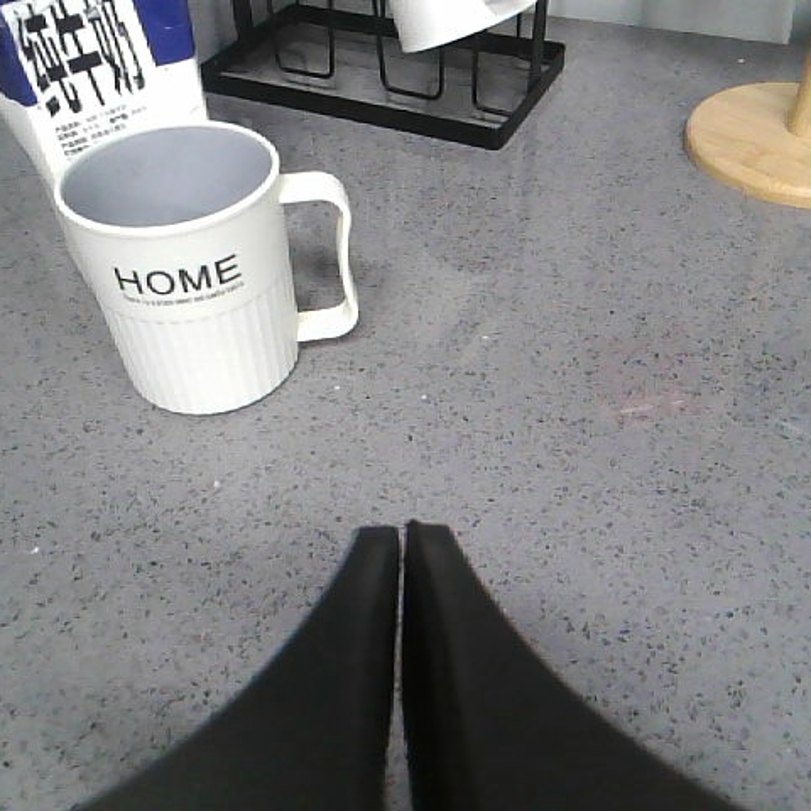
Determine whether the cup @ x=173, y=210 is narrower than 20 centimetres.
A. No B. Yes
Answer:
B
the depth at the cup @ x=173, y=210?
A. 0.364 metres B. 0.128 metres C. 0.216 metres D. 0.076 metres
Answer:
A
